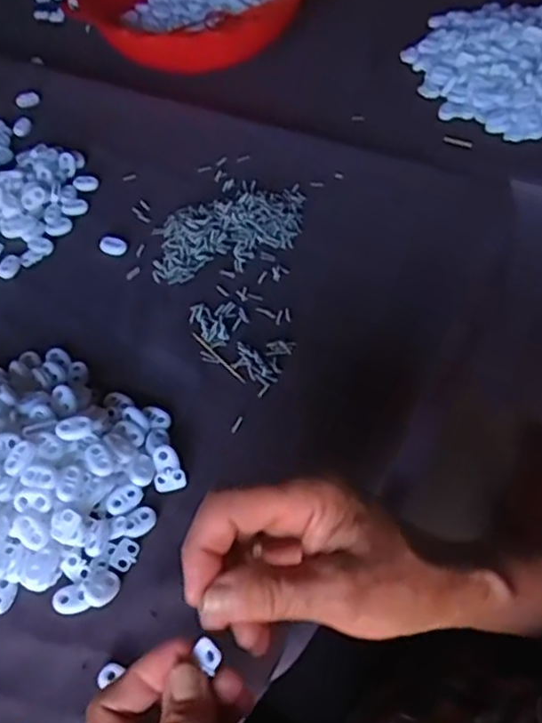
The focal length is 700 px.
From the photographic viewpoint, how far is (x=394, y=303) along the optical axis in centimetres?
58.5

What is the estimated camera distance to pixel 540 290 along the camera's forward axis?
607mm

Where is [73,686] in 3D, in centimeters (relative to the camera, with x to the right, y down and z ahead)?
(-10.2, 16.8, 34.7)

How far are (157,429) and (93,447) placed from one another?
0.04m

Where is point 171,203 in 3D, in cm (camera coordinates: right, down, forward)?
(-8.5, -13.3, 59.5)

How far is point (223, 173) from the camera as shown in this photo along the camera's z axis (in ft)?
2.03

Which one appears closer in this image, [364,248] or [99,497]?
[99,497]

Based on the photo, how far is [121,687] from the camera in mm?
271

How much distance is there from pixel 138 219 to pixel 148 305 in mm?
101

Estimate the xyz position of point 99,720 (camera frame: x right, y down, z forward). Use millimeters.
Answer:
(-68, 142, 264)

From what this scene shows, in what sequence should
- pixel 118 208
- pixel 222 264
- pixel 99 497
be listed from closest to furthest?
pixel 99 497 < pixel 222 264 < pixel 118 208

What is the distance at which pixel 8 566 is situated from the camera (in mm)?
374

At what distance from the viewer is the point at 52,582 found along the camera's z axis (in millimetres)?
381

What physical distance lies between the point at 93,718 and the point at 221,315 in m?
0.30

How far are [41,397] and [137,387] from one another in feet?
0.21

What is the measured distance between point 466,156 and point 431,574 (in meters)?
0.46

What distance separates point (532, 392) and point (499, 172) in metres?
0.22

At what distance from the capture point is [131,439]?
0.43 metres

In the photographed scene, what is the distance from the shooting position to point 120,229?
57.9cm

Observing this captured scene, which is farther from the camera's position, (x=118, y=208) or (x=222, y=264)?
(x=118, y=208)

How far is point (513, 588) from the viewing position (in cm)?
30.0

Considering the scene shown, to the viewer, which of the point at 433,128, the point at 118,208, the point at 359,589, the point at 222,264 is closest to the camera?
the point at 359,589
